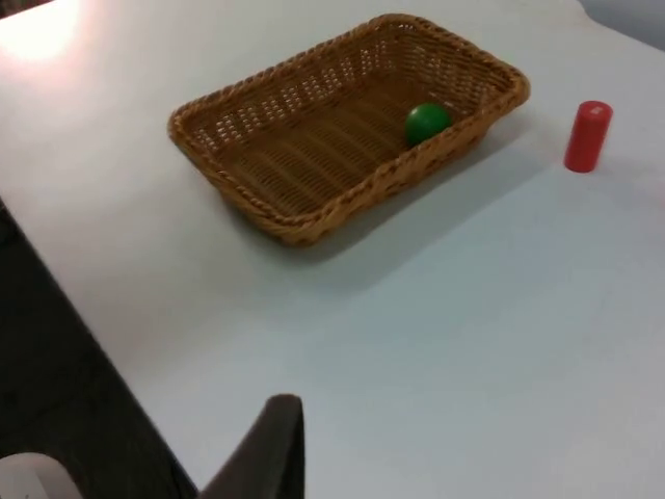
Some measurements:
Looking at the red cylinder and the basket at (x=301, y=142), which would measure shorter in length if you took a ruler to it?
[a] the basket [b] the red cylinder
Answer: [b] the red cylinder
Going by the image alone, is the red cylinder on the right or the left of the green ball?
[a] right [b] left
Answer: [a] right
From the camera's view, to reach the red cylinder, which way must the basket at (x=301, y=142) travel horizontally?
[a] left [b] right
Answer: [b] right
